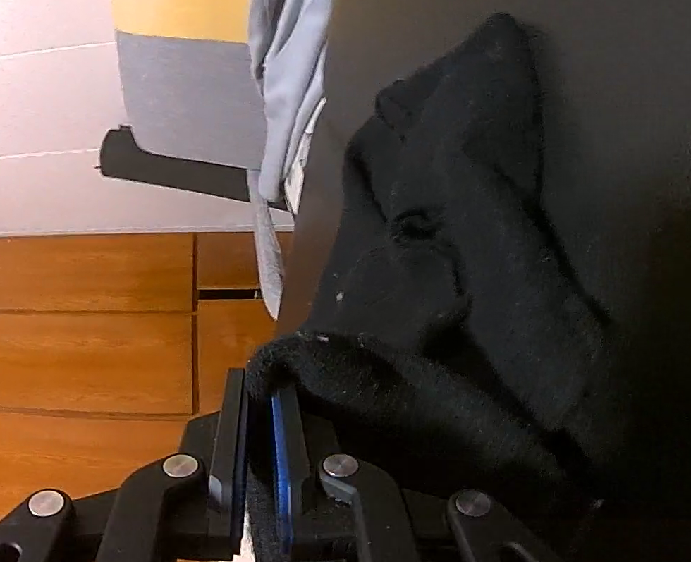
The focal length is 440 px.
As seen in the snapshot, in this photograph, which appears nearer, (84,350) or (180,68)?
(180,68)

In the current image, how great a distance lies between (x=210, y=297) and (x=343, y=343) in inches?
56.06

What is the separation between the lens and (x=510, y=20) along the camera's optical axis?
0.429ft

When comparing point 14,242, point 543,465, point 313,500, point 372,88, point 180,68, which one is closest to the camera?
point 313,500

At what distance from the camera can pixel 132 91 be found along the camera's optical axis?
918mm

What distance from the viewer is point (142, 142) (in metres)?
1.055

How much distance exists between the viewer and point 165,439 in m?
1.131

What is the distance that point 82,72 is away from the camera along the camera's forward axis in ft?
3.221

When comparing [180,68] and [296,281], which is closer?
[296,281]

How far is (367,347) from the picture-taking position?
10.6cm

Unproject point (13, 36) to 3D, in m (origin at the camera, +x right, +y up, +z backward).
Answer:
(-0.889, 0.691, -0.805)

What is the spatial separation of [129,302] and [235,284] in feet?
1.246

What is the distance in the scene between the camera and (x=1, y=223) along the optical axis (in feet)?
4.336

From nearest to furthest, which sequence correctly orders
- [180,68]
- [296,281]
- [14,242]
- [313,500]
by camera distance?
[313,500]
[296,281]
[180,68]
[14,242]

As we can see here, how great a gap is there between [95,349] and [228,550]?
1.418 m

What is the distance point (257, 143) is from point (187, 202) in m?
0.586

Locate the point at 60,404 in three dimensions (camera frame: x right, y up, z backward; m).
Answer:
(-0.849, -0.394, -1.087)

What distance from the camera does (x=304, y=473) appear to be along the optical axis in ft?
0.243

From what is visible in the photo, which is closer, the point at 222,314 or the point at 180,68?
the point at 180,68

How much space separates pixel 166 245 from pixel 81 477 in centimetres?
90.9

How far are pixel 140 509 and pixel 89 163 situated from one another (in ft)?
4.926

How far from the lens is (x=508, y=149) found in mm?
128

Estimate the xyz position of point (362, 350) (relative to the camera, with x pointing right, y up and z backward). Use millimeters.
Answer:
(4, -17, -106)
